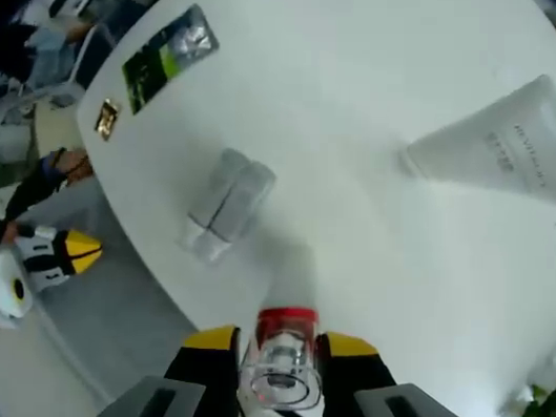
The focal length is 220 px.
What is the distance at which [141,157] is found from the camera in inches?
10.06

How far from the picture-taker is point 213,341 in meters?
0.077

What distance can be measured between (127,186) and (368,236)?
1.055 ft

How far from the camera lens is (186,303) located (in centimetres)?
27.9

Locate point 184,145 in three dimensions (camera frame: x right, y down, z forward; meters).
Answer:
(-0.110, -0.076, 0.241)

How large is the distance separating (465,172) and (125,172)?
0.373 m

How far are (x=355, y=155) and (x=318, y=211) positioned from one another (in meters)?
0.068

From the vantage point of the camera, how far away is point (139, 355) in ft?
0.746

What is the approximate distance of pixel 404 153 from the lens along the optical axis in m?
0.198

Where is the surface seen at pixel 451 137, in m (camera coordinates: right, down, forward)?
(0.101, -0.045, 0.097)

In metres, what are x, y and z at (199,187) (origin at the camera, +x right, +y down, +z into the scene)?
(-0.091, -0.025, 0.245)

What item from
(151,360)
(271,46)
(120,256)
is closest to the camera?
(271,46)

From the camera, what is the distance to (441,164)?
120mm

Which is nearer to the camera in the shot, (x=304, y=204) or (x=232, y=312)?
(x=304, y=204)

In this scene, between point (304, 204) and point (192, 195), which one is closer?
point (304, 204)

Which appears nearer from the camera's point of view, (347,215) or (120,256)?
(347,215)

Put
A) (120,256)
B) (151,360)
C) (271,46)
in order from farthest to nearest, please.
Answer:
1. (120,256)
2. (151,360)
3. (271,46)

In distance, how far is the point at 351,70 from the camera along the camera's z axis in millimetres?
193

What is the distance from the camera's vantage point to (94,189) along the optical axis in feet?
0.940

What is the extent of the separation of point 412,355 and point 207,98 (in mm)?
440

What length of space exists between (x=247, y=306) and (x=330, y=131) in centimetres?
22.5

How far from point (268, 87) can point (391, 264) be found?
0.764 feet

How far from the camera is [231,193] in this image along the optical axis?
0.209 meters
